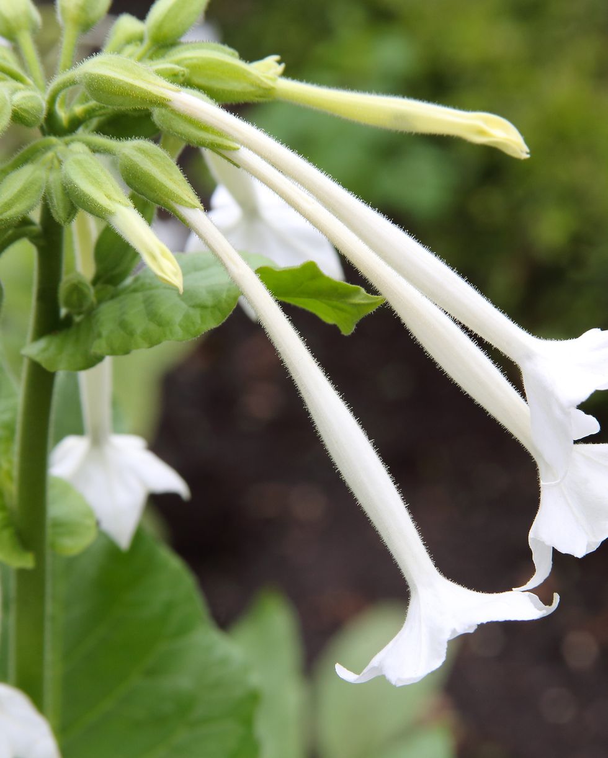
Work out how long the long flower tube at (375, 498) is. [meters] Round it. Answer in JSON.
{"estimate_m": 0.08}
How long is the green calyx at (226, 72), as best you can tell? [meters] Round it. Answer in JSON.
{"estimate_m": 0.02}
